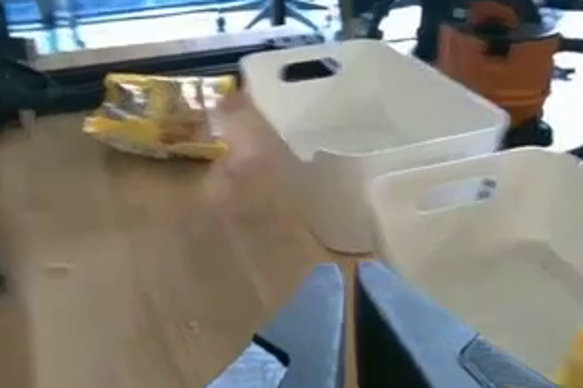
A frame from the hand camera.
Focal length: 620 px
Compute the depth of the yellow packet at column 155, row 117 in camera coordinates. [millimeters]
About 530 millimeters.
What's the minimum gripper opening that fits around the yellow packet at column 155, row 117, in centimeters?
Maybe 10.4 centimeters.
